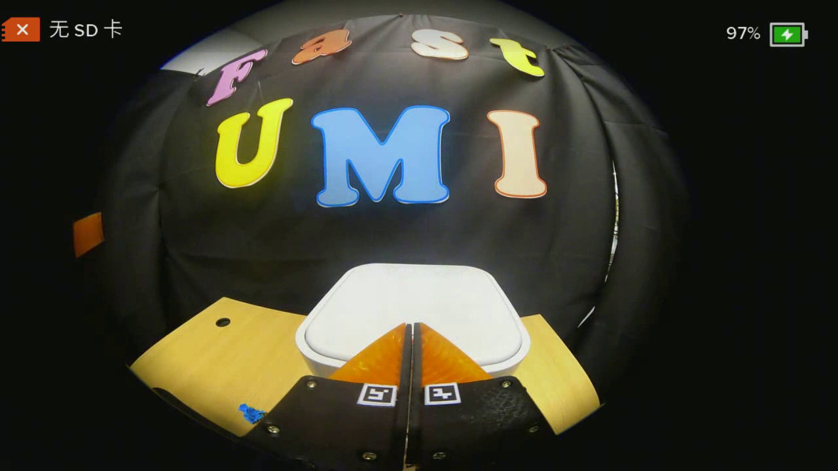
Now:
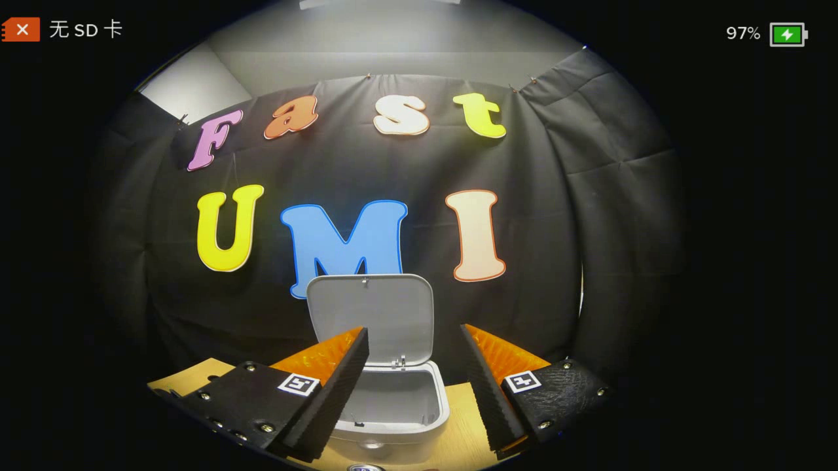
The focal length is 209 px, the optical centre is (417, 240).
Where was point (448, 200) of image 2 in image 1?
[490, 115]
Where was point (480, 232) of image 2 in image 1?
[523, 150]
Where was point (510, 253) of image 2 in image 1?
[551, 177]
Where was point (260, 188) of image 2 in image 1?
[289, 101]
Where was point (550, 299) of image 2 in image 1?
[584, 235]
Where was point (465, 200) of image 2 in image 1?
[507, 118]
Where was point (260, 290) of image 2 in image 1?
[282, 204]
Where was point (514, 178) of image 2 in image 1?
[554, 112]
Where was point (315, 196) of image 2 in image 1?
[349, 103]
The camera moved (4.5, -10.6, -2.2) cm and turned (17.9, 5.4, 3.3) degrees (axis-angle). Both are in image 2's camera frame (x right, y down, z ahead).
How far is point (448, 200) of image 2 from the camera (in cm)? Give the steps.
Same point in image 1: (490, 115)
Lens distortion: too large to triangulate
Depth ≈ 58.6 cm
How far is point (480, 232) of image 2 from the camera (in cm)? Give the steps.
Same point in image 1: (523, 150)
Lens distortion: too large to triangulate
Depth ≈ 58.7 cm
